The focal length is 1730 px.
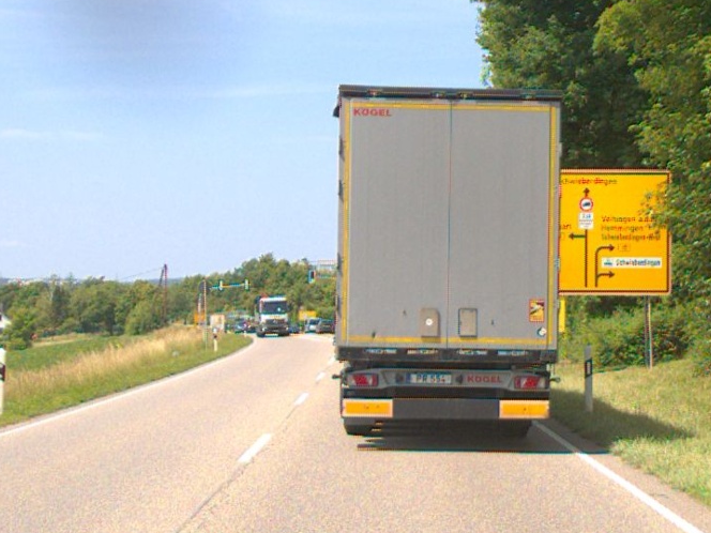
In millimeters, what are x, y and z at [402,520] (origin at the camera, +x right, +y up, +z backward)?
(354, -1842, -13075)

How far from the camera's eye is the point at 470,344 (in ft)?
62.2

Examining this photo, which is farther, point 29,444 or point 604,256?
point 604,256

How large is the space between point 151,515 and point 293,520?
4.13 feet

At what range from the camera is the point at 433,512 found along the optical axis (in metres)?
13.7

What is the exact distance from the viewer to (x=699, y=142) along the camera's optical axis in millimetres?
36670

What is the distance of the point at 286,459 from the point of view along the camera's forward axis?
60.8ft

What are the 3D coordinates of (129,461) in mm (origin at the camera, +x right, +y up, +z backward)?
(-2472, -2039, -19030)

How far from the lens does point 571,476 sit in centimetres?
1693

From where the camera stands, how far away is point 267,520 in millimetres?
13085

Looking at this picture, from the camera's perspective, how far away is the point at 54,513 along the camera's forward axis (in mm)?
14028

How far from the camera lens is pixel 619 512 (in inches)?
549

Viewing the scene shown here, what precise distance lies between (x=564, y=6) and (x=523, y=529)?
41.9 meters

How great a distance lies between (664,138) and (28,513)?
1099 inches

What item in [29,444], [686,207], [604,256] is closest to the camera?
[29,444]

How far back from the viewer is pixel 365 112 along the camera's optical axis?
19.1m

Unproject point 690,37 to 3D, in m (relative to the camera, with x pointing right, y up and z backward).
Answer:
(6.81, 4.43, -34.94)

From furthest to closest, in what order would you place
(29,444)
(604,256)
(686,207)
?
(604,256) > (686,207) > (29,444)

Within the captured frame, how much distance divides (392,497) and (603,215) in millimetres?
29704

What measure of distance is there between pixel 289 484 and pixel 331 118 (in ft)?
15.8

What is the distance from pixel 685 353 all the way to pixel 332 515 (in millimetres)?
26327
